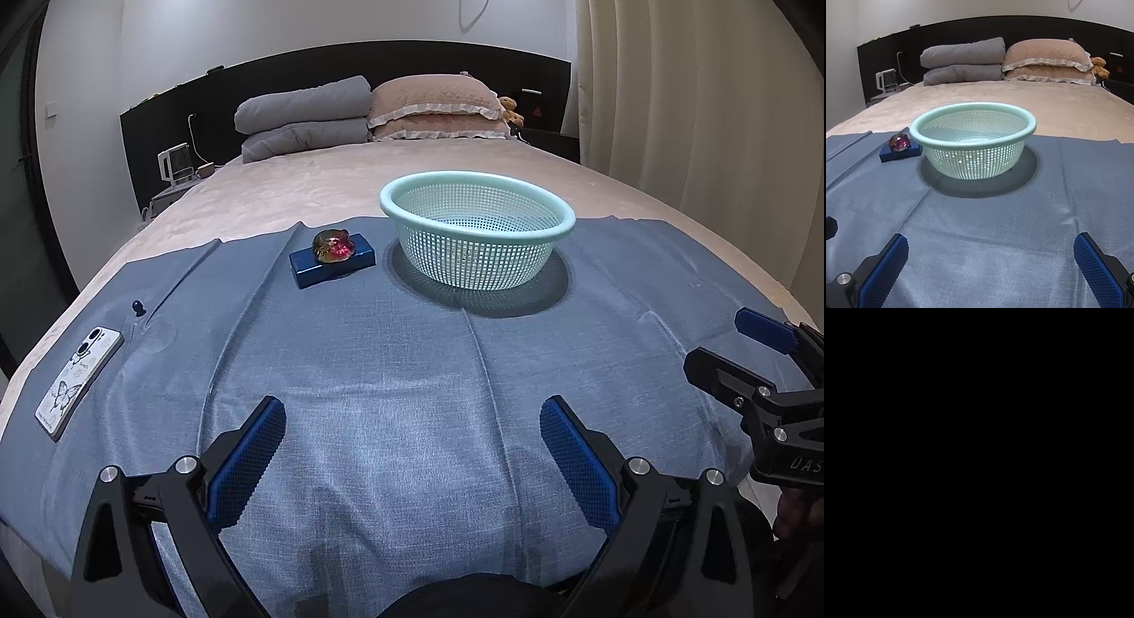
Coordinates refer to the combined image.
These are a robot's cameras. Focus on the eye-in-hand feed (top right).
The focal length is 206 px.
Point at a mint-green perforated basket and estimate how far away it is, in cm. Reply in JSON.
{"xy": [969, 129], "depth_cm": 41.6}
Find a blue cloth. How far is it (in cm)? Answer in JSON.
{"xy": [1089, 196], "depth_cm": 25.7}
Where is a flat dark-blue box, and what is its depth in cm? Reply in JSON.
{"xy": [888, 156], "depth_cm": 37.3}
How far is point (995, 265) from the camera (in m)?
0.185
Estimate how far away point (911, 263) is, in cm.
18.7
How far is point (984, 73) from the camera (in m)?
1.299
